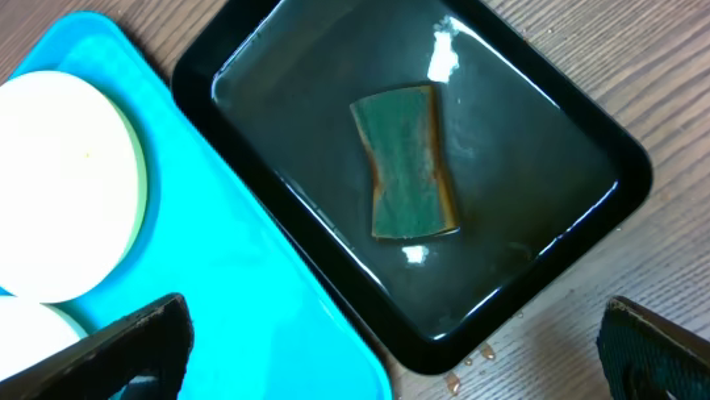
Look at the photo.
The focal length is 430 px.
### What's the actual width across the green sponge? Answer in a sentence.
A grasp on the green sponge requires a jaw opening of about 4.8 cm.

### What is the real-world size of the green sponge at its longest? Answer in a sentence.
The length of the green sponge is about 9.6 cm.

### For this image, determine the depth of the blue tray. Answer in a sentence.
In camera coordinates, the blue tray has a depth of 32.6 cm.

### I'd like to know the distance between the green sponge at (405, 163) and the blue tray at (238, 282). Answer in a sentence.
distance from the green sponge to the blue tray is roughly 16.4 cm

